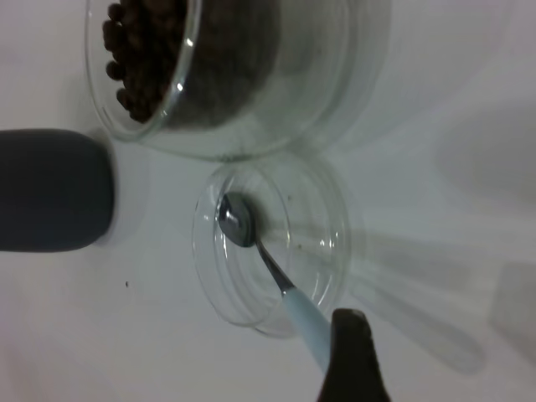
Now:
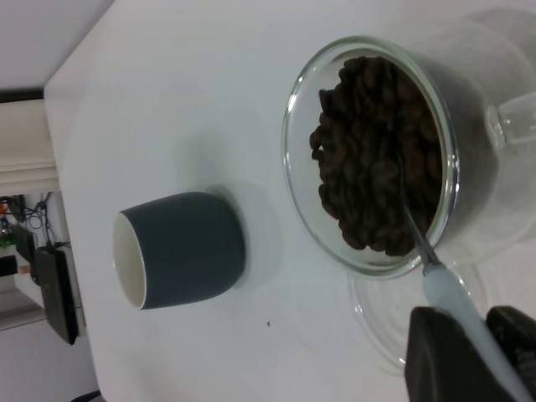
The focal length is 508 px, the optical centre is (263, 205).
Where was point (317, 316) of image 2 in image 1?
[173, 270]
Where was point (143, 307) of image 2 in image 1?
out of view
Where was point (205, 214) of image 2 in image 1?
[70, 151]
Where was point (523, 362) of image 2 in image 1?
on the gripper
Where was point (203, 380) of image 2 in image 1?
[60, 355]
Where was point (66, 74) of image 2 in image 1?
out of view
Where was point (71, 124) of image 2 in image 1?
out of view
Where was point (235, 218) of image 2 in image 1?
[108, 164]
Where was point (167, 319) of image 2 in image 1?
[34, 287]
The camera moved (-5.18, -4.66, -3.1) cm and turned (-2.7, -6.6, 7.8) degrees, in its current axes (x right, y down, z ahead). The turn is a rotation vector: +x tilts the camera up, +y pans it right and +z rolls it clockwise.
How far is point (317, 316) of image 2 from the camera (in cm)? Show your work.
Match in image 1: (173, 270)
Lens distortion: small
Without the rotation = (173, 270) rotated by (2.7, 6.6, -7.8) degrees = (240, 253)
Disparity in x = 240 − 317 = -77 px
Pixels from centre = 240 − 263 = -23 px
Depth = (focal length × move right − pixels from centre × move ahead) ÷ disparity = (508 × (-5.18) − (-23) × (-3.1)) ÷ (-77) = (-2631.44 − 71.3) ÷ (-77) = -2702.74 ÷ (-77) = 35.1 cm
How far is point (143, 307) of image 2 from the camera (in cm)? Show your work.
Match in image 1: out of view, so can't triangulate
Estimated depth ≈ 38.7 cm
